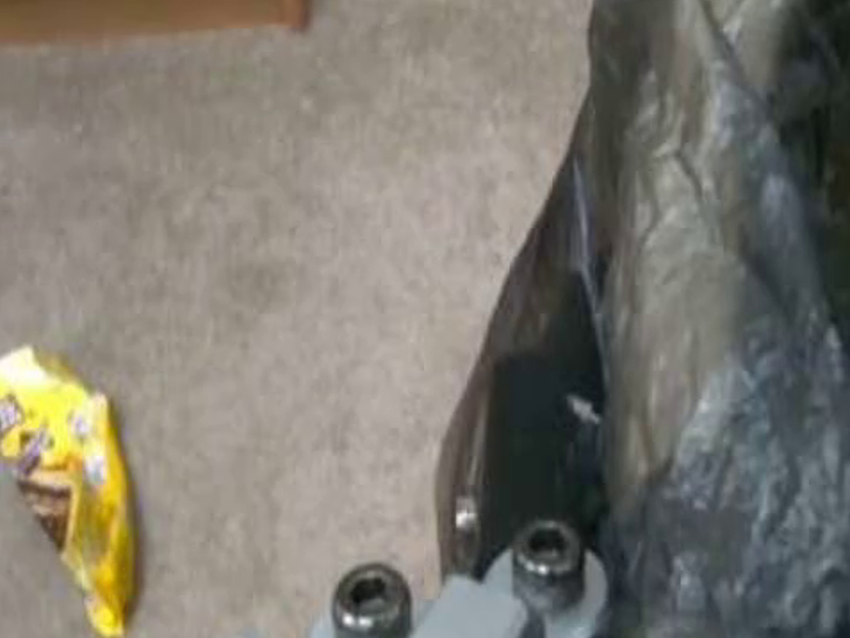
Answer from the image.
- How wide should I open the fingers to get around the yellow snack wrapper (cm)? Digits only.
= 7.2
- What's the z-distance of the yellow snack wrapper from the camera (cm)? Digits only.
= 62.3
